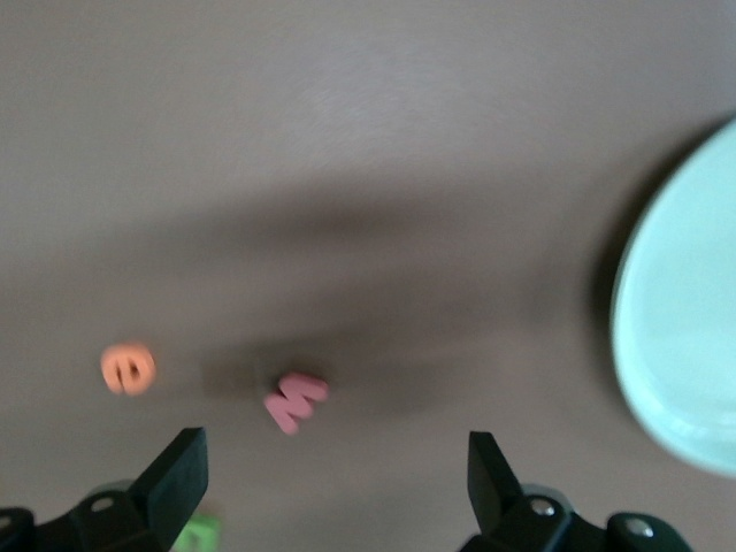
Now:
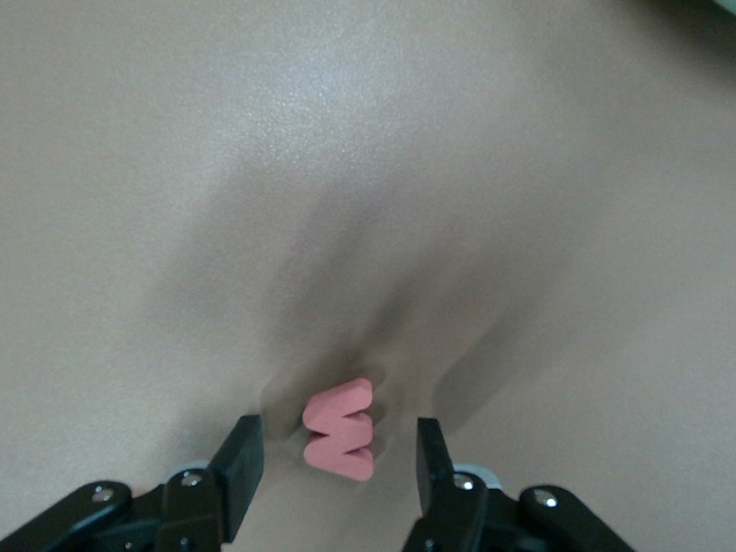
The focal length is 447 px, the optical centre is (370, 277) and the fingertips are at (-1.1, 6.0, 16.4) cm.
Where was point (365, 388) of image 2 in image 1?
[323, 388]
